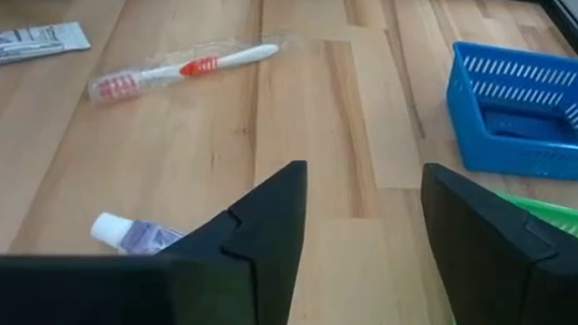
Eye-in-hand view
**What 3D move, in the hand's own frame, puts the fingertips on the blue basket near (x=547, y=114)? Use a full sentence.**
In the end effector's own frame, reaching the blue basket near (x=547, y=114) takes a move of 19.9 cm right, 9.0 cm down and 27.3 cm forward.

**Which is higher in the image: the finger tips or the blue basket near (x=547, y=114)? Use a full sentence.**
The blue basket near (x=547, y=114) is higher in the image.

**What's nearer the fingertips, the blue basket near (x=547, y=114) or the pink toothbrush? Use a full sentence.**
Of the two candidates, the blue basket and the pink toothbrush, the one nearest the TCP is the pink toothbrush.

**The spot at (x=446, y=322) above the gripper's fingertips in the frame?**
No.

